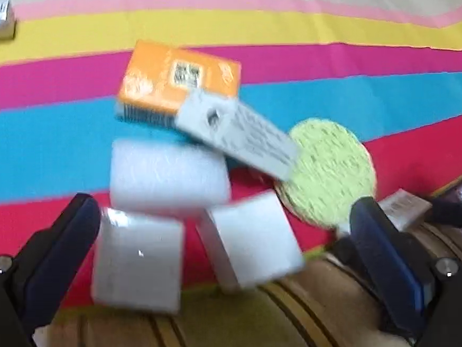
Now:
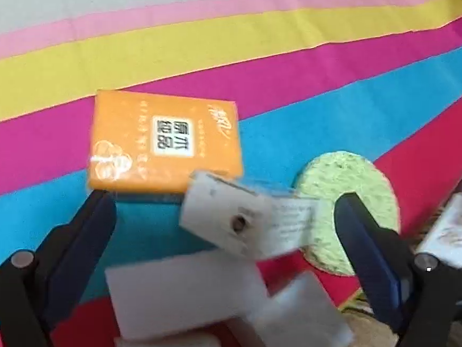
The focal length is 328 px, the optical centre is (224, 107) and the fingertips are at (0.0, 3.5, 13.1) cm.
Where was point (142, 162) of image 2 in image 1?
[160, 88]
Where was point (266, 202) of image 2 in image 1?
[235, 104]
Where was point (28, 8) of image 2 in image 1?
out of view
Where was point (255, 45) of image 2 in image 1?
[273, 33]
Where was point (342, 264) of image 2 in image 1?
[312, 210]
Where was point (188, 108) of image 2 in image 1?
[202, 58]
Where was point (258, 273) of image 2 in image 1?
[226, 174]
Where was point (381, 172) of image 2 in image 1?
[365, 147]
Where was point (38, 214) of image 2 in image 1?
[73, 123]
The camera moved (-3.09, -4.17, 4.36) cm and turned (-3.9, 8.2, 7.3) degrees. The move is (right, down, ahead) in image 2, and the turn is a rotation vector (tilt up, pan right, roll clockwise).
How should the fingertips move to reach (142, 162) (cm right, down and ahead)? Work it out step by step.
Match in image 1: (160, 88)
Lens distortion: small
Without the rotation = (160, 88) rotated by (3.9, -8.2, -7.3) degrees = (106, 76)
Parallax in y = 76 - 162 = -86 px
Pixels from centre = 76 - 107 = -31 px
Depth = (focal length * move down - pixels from centre * move ahead) / parallax = (328 * (-4.17) - (-31) * 4.36) / (-86) = (-1367.76 - (-135.16)) / (-86) = -1232.6 / (-86) = 14.3 cm
Right of the camera = (x - centre x) * depth / focal length = (142 - 224) * 14.3 / 328 = -3.6 cm
Down from the camera = (y - centre y) * depth / focal length = (162 - 107) * 14.3 / 328 = 2.4 cm
From the fingertips = (right, down, depth) - fingertips = (-3.6, 2.4, 14.3) - (0.0, 3.5, 13.1) = (-3.6, -1.1, 1.2) cm
Between the fingers? no
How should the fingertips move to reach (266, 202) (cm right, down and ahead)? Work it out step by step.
Match in image 1: (235, 104)
Lens distortion: small
Without the rotation = (235, 104) rotated by (3.9, -8.2, -7.3) degrees = (186, 83)
Parallax in y = 83 - 202 = -119 px
Pixels from centre = 83 - 107 = -24 px
Depth = (focal length * move down - pixels from centre * move ahead) / parallax = (328 * (-4.17) - (-24) * 4.36) / (-119) = (-1367.76 - (-104.64)) / (-119) = -1263.12 / (-119) = 10.6 cm
Right of the camera = (x - centre x) * depth / focal length = (266 - 224) * 10.6 / 328 = 1.4 cm
Down from the camera = (y - centre y) * depth / focal length = (202 - 107) * 10.6 / 328 = 3.1 cm
From the fingertips = (right, down, depth) - fingertips = (1.4, 3.1, 10.6) - (0.0, 3.5, 13.1) = (1.4, -0.4, -2.5) cm
Between the fingers? yes
